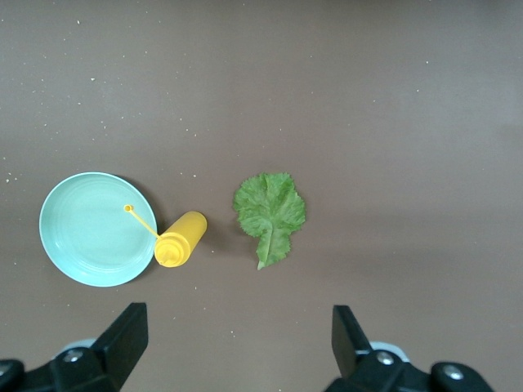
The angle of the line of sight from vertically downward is 9 degrees.
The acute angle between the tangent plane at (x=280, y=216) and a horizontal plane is 4 degrees.
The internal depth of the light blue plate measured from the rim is 2.0 centimeters.
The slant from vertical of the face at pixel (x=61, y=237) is 66 degrees.
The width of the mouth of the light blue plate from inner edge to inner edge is 18.5 centimeters.
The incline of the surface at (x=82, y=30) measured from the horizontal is 0 degrees.
